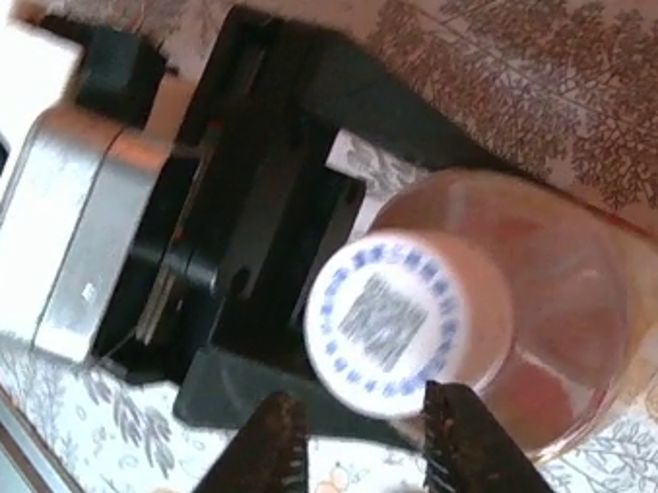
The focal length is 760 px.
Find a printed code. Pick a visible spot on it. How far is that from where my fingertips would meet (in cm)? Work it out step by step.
Where the fingertips would meet: pixel (366, 423), depth ≈ 9.6 cm
Printed code: pixel (383, 319), depth ≈ 11.9 cm
Forward = object depth - fingertip depth = 11.9 - 9.6 = 2.3 cm
Right of the fingertips ≈ 0.3 cm
Down from the fingertips ≈ -0.9 cm
Straight-line distance = √(forward² + right² + down²) = √(2.3² + 0.3² + (-0.9)²) = 2.5 cm
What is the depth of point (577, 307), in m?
0.146
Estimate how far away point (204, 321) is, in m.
0.187
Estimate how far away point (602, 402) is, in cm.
14.7
